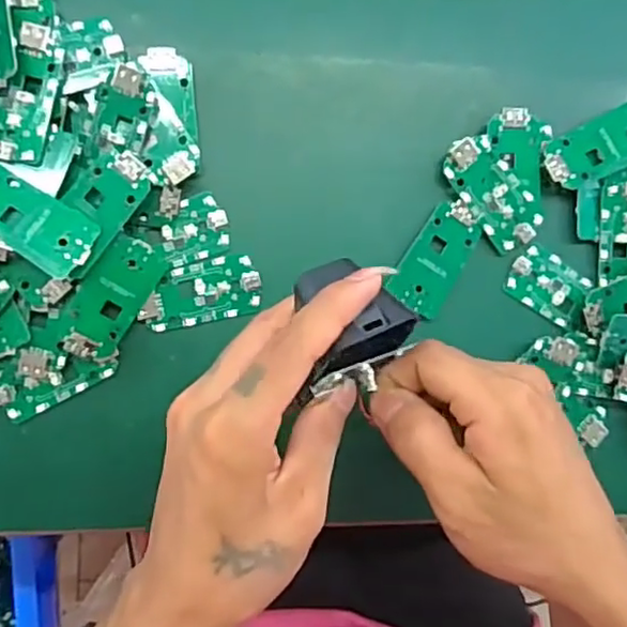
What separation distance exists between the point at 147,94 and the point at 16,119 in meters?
0.062

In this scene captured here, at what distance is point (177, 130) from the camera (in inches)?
13.09

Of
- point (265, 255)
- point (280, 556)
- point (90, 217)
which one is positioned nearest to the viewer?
point (280, 556)

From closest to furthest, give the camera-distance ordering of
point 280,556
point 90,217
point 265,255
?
point 280,556
point 90,217
point 265,255

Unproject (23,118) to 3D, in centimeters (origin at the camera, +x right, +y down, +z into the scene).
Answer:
(-13.8, -9.2, 31.7)

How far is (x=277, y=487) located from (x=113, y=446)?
130mm

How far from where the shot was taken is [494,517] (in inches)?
10.09

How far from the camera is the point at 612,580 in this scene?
0.264m

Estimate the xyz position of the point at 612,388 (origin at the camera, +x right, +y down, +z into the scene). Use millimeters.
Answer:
(165, 42, 370)

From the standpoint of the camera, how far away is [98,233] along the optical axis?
0.319m

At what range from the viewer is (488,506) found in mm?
256

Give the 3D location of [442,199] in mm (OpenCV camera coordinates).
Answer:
(69, -61, 357)

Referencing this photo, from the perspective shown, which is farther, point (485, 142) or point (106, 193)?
point (485, 142)

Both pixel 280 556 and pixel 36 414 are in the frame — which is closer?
pixel 280 556

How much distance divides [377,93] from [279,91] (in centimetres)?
5.2

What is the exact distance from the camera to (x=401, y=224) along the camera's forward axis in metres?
0.356

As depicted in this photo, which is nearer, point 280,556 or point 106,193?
point 280,556

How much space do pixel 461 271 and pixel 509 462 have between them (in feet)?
0.440

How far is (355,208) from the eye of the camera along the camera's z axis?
0.357 metres

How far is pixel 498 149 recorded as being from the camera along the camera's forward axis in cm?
35.8

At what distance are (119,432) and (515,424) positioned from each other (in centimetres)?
20.3

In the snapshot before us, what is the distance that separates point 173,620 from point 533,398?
0.520 ft

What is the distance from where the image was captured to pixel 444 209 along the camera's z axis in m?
0.357
